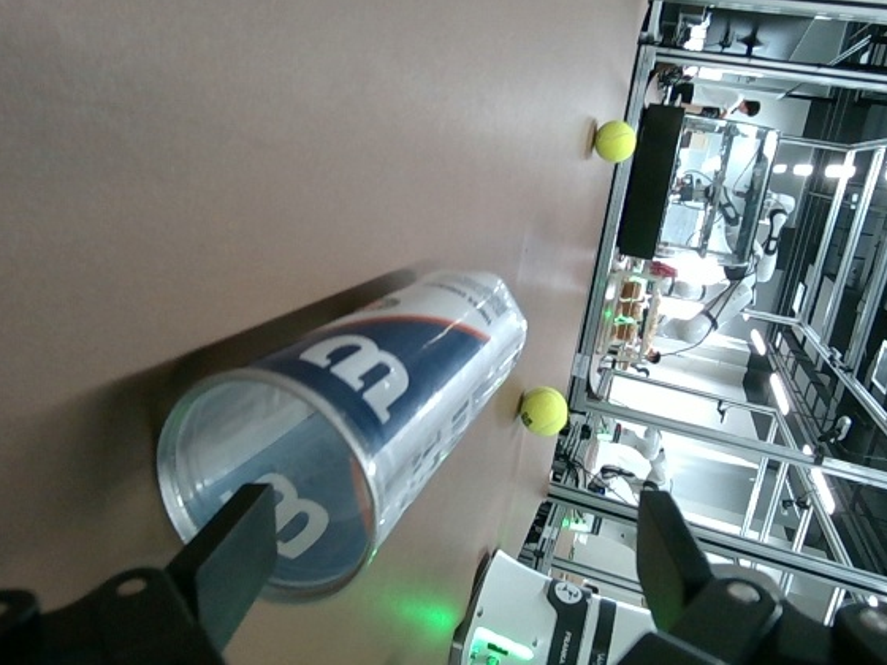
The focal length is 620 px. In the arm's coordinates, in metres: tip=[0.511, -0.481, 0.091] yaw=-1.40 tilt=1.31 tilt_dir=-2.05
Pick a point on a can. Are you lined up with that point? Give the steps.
Can: at (349, 418)
Going straight down, the gripper lands at: (172, 436)
Offset right in the picture ≈ 0.022 m
Offset up in the picture ≈ 0.000 m
Picture right, in the arm's axes = (cos(yaw), sin(yaw)) = (cos(-1.40), sin(-1.40)) = (0.170, -0.985)
Picture up, in the arm's axes = (-sin(yaw), cos(yaw)) = (0.985, 0.170)
Move = offset right · picture right + offset up · picture up = 0.022 · (0.170, -0.985) + 0.000 · (0.985, 0.170) = (0.004, -0.022) m
New position = tip + move = (0.511, -0.481) + (0.004, -0.022) = (0.515, -0.503) m
Distance to move = √(0.004² + (-0.022)²) = 0.022 m
Lined up (within 0.02 m)? 0.022 ≥ 0.02, so no
